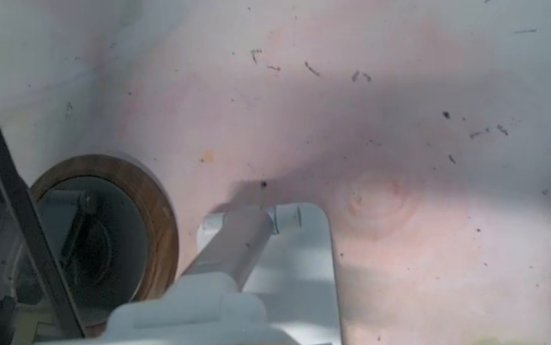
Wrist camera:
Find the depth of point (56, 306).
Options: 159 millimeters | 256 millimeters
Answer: 159 millimeters
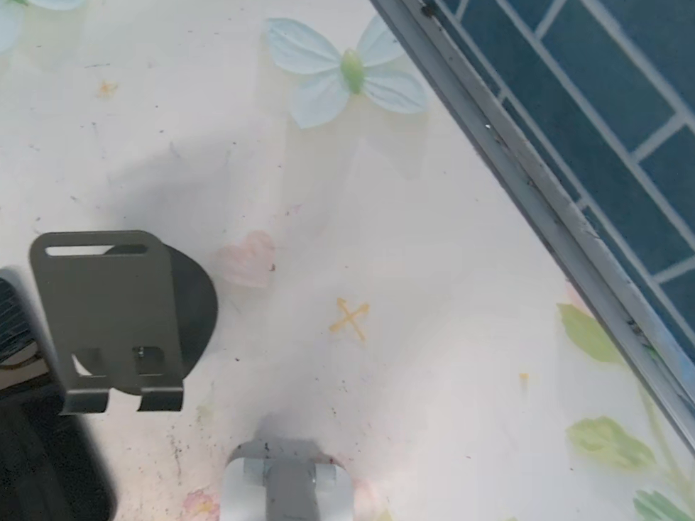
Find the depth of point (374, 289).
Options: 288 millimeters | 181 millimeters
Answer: 288 millimeters
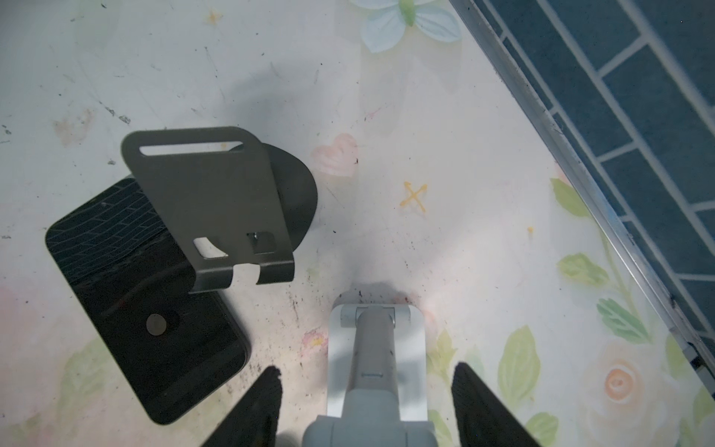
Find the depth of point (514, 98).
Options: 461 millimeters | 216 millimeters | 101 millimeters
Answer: 216 millimeters
